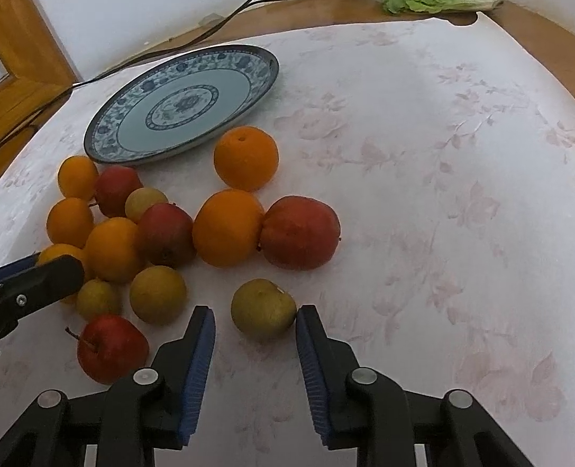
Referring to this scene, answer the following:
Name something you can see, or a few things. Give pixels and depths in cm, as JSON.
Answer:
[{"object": "lone yellow-green pear", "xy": [263, 308], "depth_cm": 11.8}, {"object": "plate", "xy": [108, 125], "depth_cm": 25.3}, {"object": "red apple", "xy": [111, 347], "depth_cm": 11.0}]

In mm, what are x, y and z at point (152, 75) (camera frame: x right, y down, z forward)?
(-135, -163, 287)

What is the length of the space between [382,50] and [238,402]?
0.969ft

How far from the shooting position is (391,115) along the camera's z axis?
0.652 ft

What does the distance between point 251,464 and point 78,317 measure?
0.121 m

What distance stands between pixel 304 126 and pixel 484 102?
0.132 metres

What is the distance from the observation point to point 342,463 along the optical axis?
0.315 feet

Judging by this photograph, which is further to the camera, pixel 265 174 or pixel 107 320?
pixel 265 174

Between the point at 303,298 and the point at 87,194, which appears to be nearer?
the point at 303,298

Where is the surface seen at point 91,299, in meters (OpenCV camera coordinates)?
(-0.090, 0.031, 0.131)

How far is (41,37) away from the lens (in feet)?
1.046

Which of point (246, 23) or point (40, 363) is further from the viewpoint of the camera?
point (246, 23)

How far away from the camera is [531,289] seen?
0.115 m

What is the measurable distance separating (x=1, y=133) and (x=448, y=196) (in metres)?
0.629

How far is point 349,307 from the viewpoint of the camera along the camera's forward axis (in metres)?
0.132

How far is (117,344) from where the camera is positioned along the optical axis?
4.41 inches

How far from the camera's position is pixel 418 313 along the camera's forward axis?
0.407 ft

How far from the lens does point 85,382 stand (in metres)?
0.126
